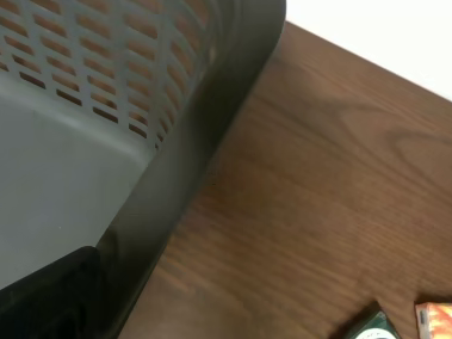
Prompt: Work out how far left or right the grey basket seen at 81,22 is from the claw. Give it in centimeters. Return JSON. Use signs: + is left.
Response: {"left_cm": 13.6}

